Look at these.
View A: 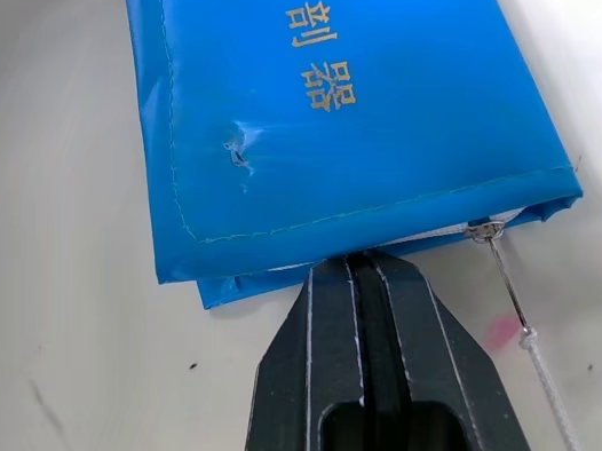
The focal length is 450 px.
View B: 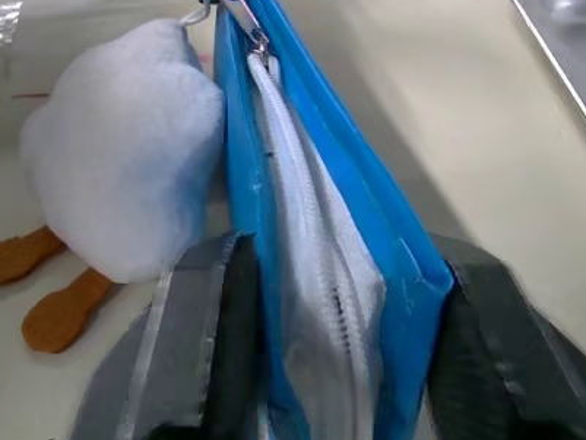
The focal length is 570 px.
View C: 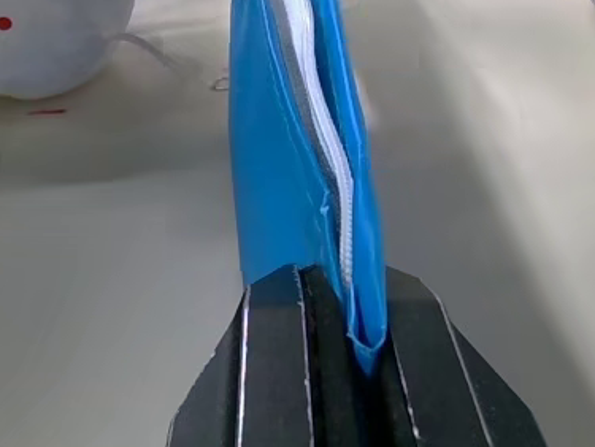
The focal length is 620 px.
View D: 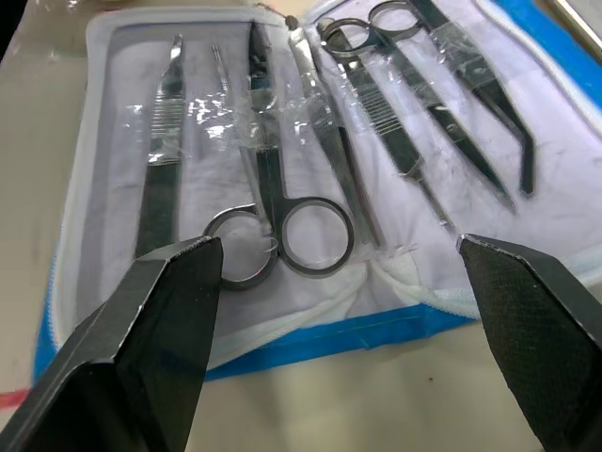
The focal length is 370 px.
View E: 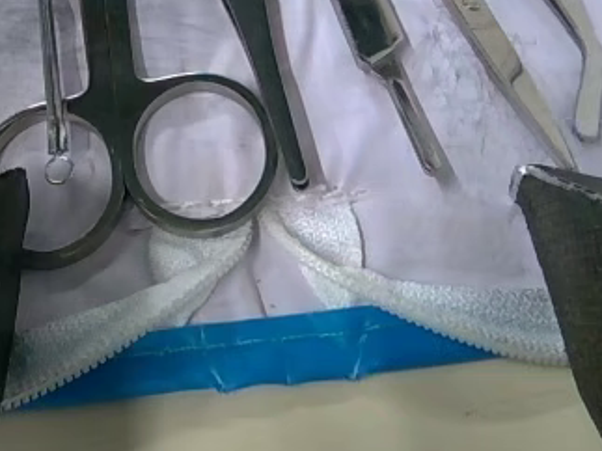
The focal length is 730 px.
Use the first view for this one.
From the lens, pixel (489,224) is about 9.2cm away.
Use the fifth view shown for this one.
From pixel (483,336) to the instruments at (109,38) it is 7.1cm.
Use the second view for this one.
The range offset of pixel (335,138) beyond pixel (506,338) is 3.2cm.
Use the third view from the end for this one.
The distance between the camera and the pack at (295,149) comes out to 10.7cm.
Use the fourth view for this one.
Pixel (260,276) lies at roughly 10.4cm from the camera.
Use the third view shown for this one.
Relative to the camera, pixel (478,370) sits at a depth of 6.9cm.
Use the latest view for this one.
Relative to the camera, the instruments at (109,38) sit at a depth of 11.5cm.
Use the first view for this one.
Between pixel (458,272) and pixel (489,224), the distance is 1.4cm.
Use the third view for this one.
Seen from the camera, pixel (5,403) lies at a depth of 16.0cm.
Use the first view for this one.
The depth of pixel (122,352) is 10.7cm.
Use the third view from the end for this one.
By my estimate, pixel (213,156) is 22.7cm from the camera.
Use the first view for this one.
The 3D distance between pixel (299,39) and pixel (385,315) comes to 6.3cm.
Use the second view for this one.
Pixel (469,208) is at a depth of 20.1cm.
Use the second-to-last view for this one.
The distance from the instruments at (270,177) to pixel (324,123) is 2.9cm.
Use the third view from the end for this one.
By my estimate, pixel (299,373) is 6.6cm from the camera.
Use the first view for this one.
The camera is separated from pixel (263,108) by 9.5cm.
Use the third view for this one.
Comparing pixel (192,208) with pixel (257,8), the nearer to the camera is pixel (257,8).
